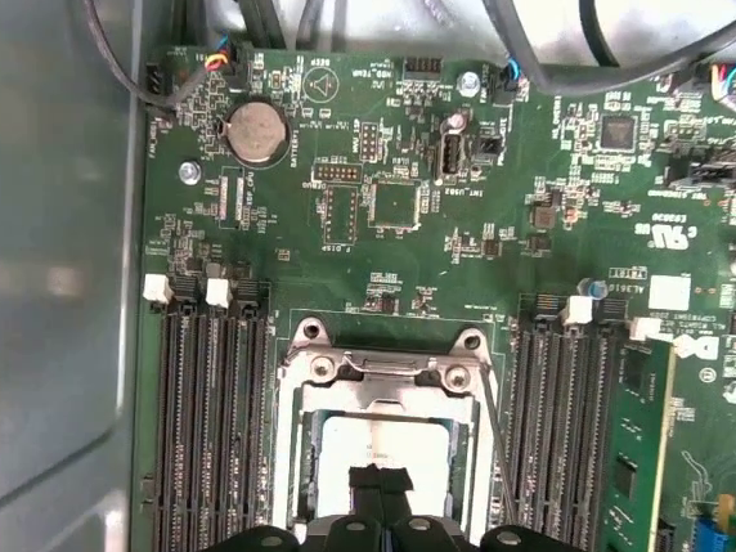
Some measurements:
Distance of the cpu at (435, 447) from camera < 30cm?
Yep
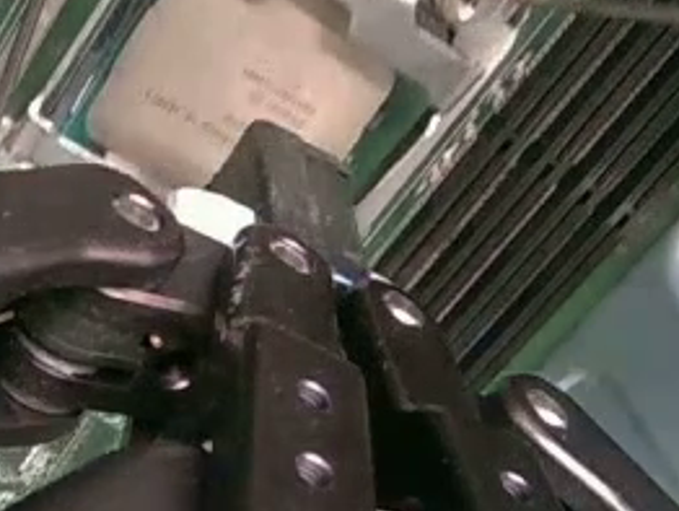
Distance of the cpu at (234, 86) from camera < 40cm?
Yep
